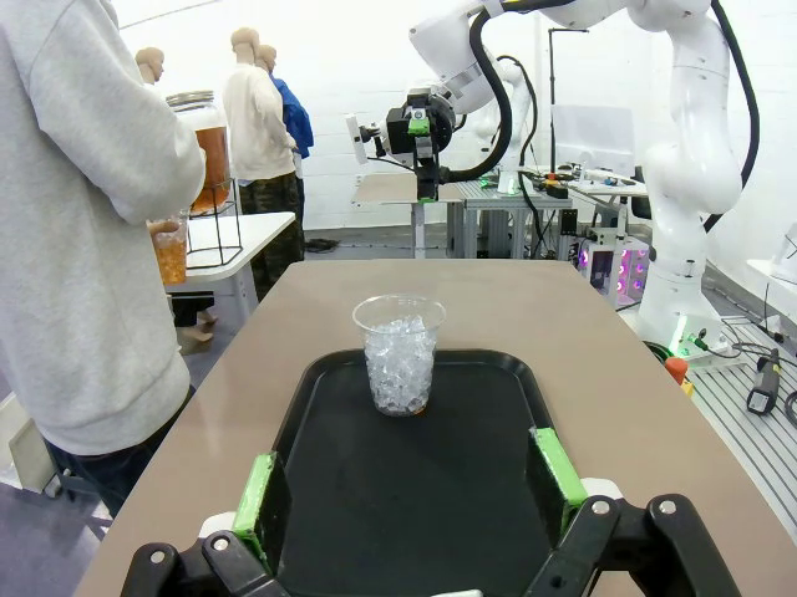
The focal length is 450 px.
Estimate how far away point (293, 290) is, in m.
0.79
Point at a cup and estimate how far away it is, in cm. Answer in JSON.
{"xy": [407, 336], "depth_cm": 41.0}
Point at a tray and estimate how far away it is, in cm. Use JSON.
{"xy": [414, 504], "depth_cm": 35.3}
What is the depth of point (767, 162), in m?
2.07
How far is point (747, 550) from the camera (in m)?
0.25
